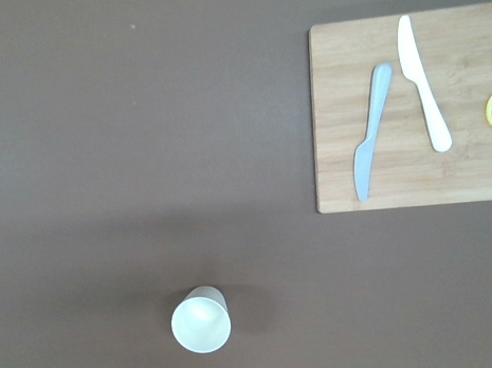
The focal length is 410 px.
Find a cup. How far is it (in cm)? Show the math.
Position in the image: (201, 323)
Opposite edges: (183, 300), (224, 342)
Apparent size = sqrt((224 - 183)^2 + (342 - 300)^2) = 59 px
Real size: about 7.7 cm
Distance = focal length * real size / apparent size = 410 * 7.7 / 59 = 53.5 cm
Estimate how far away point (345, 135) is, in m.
0.539
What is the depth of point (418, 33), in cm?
51.2
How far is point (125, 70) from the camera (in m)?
0.555
